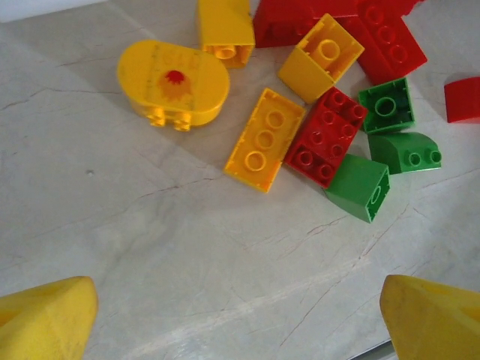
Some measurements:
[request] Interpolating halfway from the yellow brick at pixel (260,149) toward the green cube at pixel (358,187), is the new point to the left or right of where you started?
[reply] Right.
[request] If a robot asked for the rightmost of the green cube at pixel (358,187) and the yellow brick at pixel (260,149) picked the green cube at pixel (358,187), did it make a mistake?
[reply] No.
